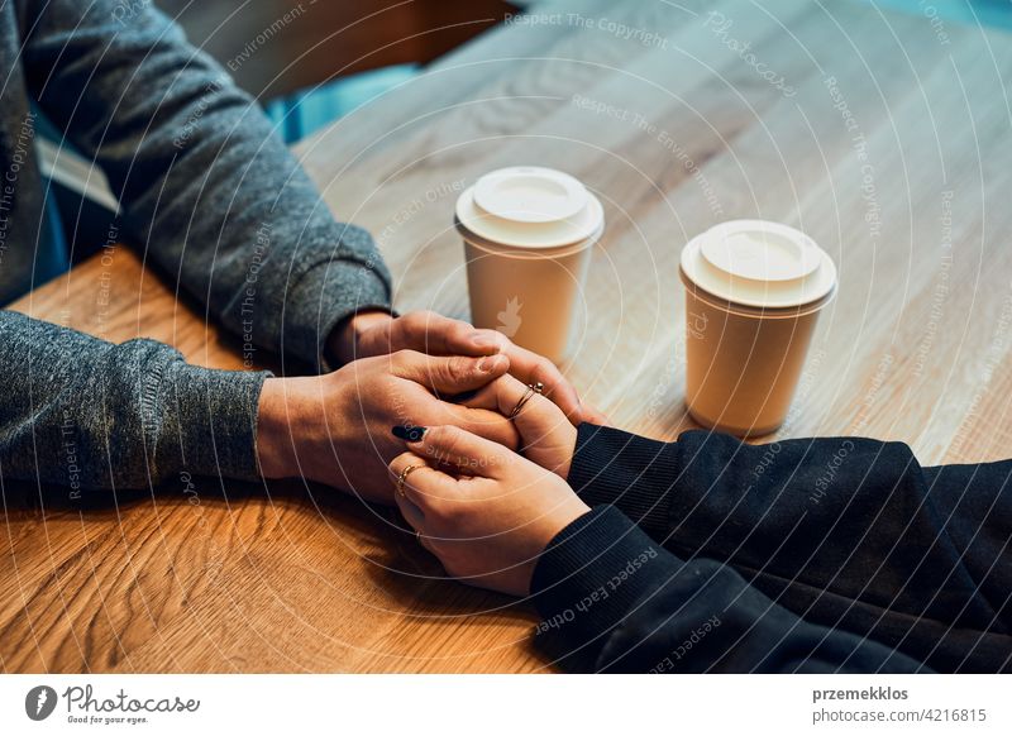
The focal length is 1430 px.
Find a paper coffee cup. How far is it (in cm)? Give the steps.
Position in the image: (750, 321)
Opposite edges: (733, 433), (765, 223)
Apparent size = sqrt((765 - 733)^2 + (433 - 223)^2) = 212 px
Actual size ≈ 12.1 cm
Distance from the camera = focal length * actual size / apparent size = 1430 * 12.1 / 212 = 81.6 cm
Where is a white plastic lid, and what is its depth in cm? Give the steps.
Position in the image: (759, 264)
Opposite edges: (682, 253), (835, 276)
Apparent size = sqrt((835 - 682)^2 + (276 - 253)^2) = 155 px
Actual size ≈ 8.7 cm
Distance from the camera = focal length * actual size / apparent size = 1430 * 8.7 / 155 = 80.3 cm
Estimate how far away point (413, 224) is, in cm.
103.5
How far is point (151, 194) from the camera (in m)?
0.97
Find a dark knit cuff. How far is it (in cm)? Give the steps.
Position in the image: (591, 582)
Opposite edges: (553, 653), (625, 517)
Apparent size = sqrt((625 - 553)^2 + (653 - 517)^2) = 154 px
Actual size ≈ 7.8 cm
Distance from the camera = focal length * actual size / apparent size = 1430 * 7.8 / 154 = 72.4 cm
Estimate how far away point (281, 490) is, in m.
0.82
